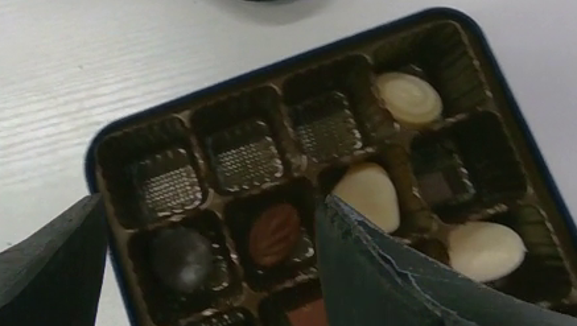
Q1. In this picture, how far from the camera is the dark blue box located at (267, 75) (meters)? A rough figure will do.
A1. 0.25 meters

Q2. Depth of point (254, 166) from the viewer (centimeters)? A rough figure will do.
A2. 28 centimeters

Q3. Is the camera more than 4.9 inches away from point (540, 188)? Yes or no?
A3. yes

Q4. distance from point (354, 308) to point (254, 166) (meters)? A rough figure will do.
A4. 0.18 meters

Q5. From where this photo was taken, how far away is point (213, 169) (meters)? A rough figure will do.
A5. 0.28 meters

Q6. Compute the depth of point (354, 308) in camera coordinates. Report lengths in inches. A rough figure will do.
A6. 4 inches

